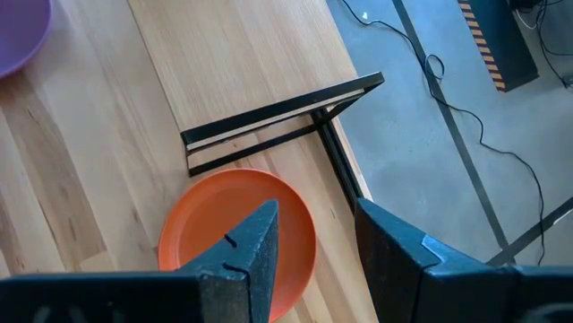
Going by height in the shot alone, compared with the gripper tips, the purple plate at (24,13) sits higher.
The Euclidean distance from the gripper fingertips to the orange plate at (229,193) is 29.2 cm.
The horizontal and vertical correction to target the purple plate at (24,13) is 32.9 cm left and 9.9 cm up.
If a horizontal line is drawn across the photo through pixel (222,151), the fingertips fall below it.
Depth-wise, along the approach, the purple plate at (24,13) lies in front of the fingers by 28.6 cm.
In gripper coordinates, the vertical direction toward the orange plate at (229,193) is down.
